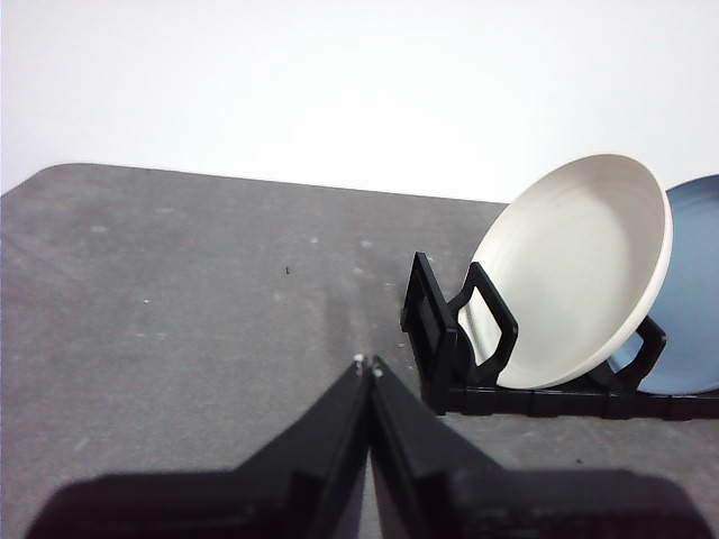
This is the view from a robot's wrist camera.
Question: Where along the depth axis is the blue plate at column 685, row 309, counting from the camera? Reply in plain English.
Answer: From the lens, the blue plate at column 685, row 309 is about 43.6 cm away.

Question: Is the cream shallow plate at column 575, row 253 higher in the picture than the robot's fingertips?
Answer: Yes.

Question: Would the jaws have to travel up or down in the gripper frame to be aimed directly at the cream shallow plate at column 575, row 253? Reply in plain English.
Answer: To aim directly at the cream shallow plate at column 575, row 253, the end effector must shift, in its own frame, down.

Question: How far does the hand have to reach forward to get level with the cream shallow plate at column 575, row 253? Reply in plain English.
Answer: To be level with the cream shallow plate at column 575, row 253, the gripper must still advance 28.9 cm.

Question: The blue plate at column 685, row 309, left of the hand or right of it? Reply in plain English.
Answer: The lateral correction needed for the blue plate at column 685, row 309 is to the right.

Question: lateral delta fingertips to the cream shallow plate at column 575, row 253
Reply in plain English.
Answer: Measured left/right from the fingertips, the cream shallow plate at column 575, row 253 sits 17.3 cm right.

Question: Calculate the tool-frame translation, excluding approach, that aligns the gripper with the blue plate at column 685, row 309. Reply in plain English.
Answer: To center the blue plate at column 685, row 309 on the tool axis, the gripper moves 27.0 cm right and 11.2 cm down.

